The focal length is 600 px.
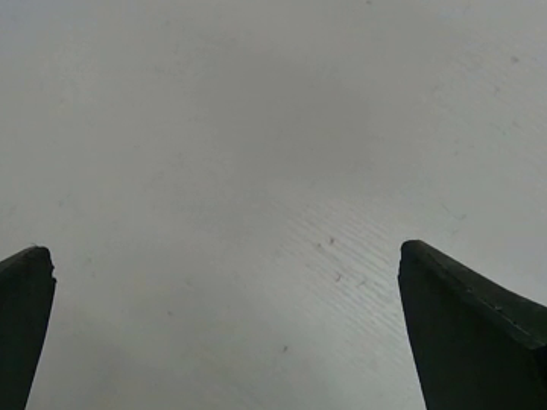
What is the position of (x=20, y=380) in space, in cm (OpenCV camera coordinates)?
(-5.4, 3.8, 12.7)

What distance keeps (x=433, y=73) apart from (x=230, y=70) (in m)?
0.113

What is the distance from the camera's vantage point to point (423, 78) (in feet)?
1.089

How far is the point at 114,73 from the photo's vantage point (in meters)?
0.333

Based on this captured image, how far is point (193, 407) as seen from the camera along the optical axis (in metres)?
0.296

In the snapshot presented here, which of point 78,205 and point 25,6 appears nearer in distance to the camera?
point 78,205

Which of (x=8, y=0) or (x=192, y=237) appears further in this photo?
(x=8, y=0)

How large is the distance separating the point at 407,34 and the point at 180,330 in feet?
0.669

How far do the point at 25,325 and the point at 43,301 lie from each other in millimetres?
12

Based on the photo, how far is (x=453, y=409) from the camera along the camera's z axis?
11.4 cm

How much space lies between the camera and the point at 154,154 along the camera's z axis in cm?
32.3

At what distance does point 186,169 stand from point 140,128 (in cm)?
3.5

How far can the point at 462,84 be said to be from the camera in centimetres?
33.1

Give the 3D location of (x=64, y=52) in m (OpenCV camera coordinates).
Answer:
(-0.120, -0.088, 0.335)

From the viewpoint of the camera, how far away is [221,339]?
0.303 m

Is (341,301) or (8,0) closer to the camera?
(341,301)

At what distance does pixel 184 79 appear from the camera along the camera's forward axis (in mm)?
332

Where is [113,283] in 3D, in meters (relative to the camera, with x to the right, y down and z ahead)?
(-0.083, 0.040, 0.309)

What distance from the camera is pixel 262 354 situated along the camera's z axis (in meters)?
0.302

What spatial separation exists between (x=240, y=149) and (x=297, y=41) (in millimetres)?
71

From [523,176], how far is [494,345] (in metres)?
0.248
